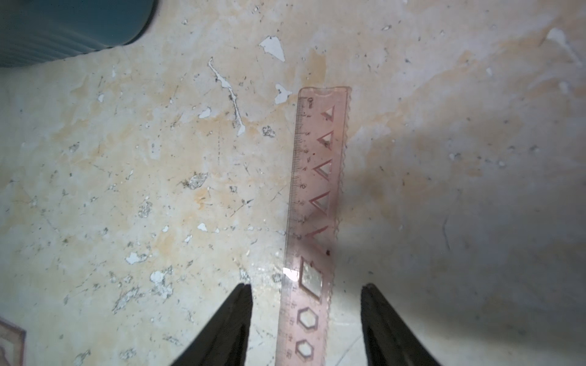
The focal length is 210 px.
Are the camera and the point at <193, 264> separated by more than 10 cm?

yes

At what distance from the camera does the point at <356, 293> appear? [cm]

12.2 cm

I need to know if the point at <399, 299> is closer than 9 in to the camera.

yes

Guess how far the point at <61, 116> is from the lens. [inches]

7.7 in

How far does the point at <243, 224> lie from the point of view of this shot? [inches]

5.6 in

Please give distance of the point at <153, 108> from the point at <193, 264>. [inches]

4.6 in

